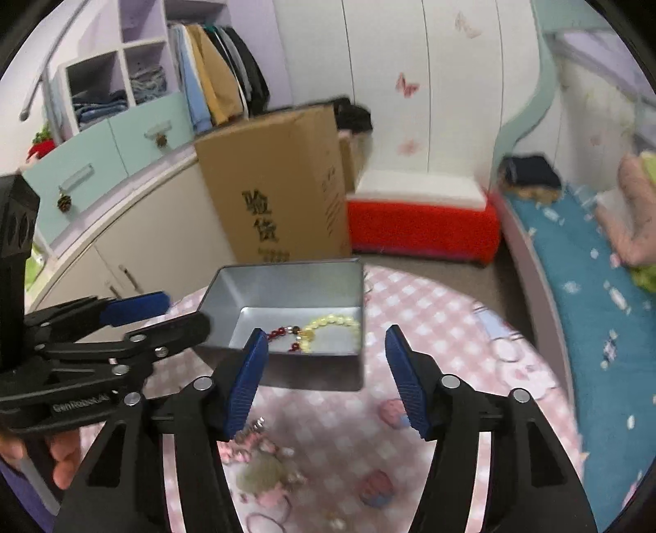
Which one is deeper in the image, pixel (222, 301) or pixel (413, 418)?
The farther one is pixel (222, 301).
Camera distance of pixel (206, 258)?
Maybe 95.8 centimeters.
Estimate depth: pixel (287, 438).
Close to 17.6 centimeters.
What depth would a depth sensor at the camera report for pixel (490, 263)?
Maybe 121.5 centimeters.
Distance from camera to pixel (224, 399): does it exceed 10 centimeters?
No.
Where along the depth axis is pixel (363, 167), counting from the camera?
135.0 centimeters, roughly.
